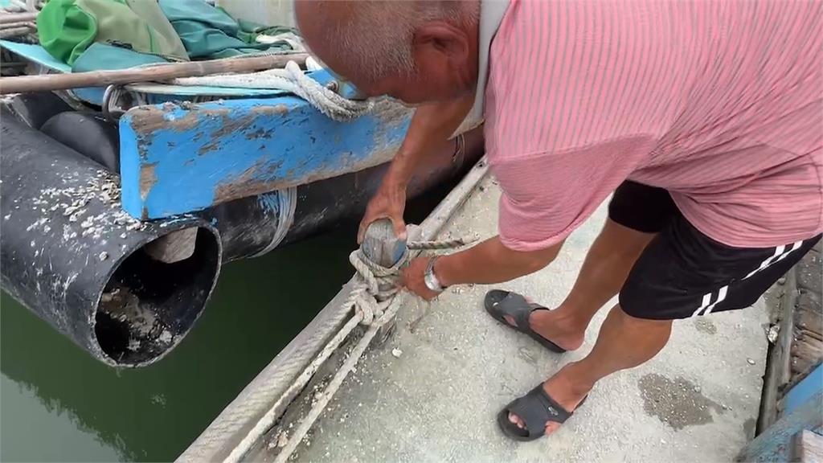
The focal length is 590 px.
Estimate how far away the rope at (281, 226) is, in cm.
221.5
